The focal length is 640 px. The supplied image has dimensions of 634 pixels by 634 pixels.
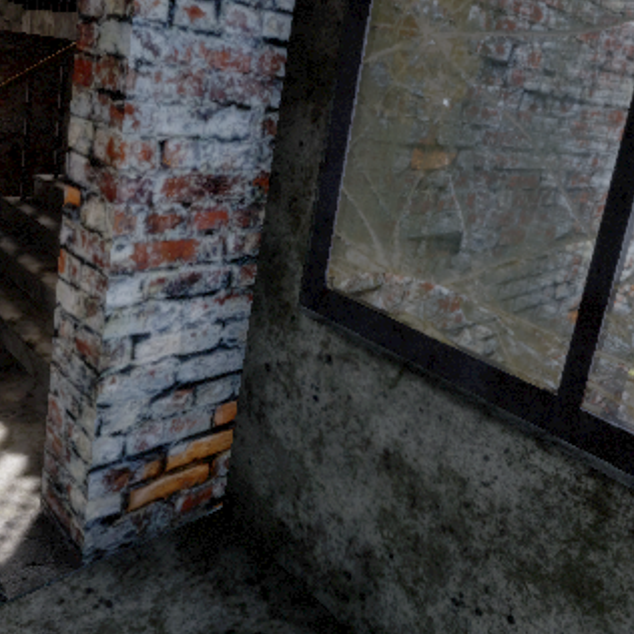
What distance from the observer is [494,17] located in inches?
96.4

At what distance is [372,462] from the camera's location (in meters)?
1.82

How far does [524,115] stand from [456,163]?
21.2 inches

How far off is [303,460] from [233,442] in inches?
13.3

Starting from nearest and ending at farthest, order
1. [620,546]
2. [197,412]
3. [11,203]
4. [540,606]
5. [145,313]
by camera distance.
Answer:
[620,546] < [540,606] < [145,313] < [197,412] < [11,203]

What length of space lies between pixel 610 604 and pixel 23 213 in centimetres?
348

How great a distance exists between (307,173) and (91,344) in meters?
0.77

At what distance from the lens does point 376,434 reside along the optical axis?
1791 millimetres

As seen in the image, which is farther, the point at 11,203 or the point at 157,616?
the point at 11,203

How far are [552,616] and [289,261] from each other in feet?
3.45

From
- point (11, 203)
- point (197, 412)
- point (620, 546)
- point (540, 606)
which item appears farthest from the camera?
point (11, 203)

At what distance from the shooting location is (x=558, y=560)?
1.49 metres

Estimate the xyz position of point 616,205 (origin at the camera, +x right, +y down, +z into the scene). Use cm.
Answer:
(58, -23, 127)

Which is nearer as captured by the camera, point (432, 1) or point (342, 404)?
point (342, 404)

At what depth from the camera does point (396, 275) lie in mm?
2598

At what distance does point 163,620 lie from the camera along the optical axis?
1886 millimetres

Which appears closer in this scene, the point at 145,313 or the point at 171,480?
the point at 145,313

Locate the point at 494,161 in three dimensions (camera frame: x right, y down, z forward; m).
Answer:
(0.78, -0.71, 2.83)

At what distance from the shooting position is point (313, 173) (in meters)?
1.79

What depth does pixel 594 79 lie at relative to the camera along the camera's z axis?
10.7ft

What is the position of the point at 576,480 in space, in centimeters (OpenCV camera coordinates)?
(52, 32, 143)

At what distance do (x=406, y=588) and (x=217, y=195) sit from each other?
1147 mm

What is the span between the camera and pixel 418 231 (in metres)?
2.60
